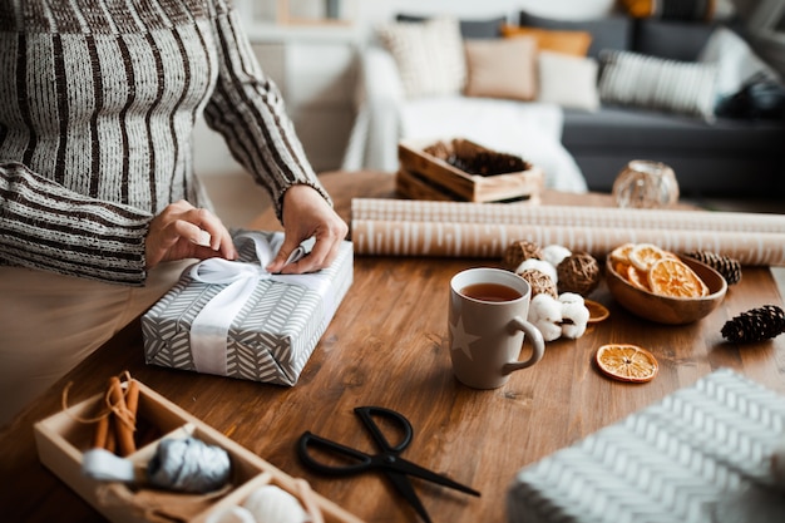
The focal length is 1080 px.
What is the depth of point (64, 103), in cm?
147.8
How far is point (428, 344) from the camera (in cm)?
140.8
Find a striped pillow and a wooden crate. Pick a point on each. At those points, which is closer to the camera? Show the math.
Striped pillow: at (657, 83), depth ~ 417.0 cm
Wooden crate: at (458, 181), depth ~ 174.9 cm
Depths: 174.9 < 417.0
Closer to the camera: wooden crate
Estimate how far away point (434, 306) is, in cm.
150.6
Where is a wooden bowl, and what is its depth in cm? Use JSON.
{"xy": [665, 302], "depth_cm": 143.9}
